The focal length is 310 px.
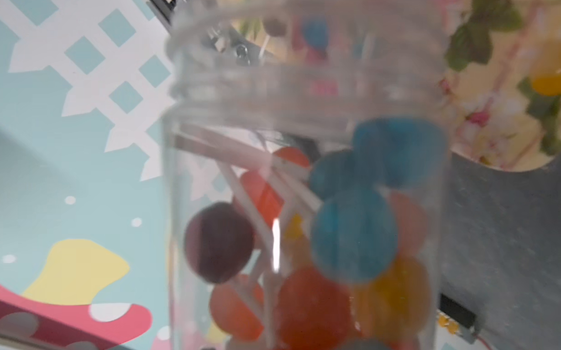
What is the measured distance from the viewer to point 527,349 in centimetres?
30.3

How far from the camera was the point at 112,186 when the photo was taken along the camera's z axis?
0.454 meters

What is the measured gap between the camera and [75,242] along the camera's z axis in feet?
1.469

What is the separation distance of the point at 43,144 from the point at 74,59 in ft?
0.343

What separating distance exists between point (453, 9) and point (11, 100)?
1.478 feet

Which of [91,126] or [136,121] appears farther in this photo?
[136,121]

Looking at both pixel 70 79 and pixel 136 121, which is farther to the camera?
pixel 136 121

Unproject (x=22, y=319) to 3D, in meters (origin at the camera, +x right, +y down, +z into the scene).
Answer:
(-0.356, 0.190, 0.438)

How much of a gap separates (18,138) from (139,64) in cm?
16.4

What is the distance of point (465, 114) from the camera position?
0.463 ft

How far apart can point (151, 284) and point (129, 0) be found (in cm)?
39.8

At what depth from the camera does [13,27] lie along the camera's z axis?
35.7 centimetres

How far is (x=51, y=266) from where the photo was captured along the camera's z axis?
441 mm

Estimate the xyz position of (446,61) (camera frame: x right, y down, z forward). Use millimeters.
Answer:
(72, -46, 130)

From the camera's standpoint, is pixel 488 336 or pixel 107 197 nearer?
pixel 488 336

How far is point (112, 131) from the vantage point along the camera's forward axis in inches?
17.13

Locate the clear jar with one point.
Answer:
(302, 220)

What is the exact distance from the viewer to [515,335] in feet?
0.980
